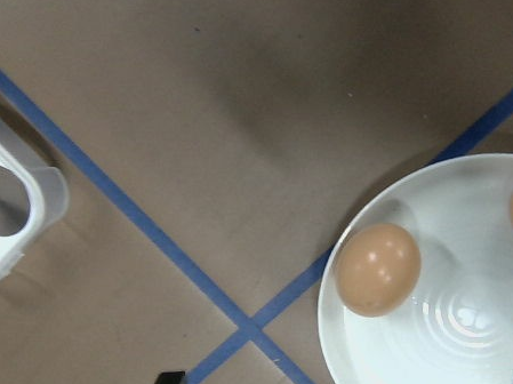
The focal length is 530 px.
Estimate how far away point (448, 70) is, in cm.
27.4
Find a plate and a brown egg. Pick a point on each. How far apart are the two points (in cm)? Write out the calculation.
Plate: pixel (493, 311), depth ~ 30.2 cm
Brown egg: pixel (378, 262), depth ~ 26.7 cm
Difference across the image ~ 7.7 cm
Depth difference = 30.2 - 26.7 = 3.5 cm
Total distance = sqrt(difference across the image**2 + depth difference**2) = sqrt(7.7**2 + 3.5**2) = 8.5 cm
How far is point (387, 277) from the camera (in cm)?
26.8
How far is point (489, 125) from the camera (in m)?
0.279
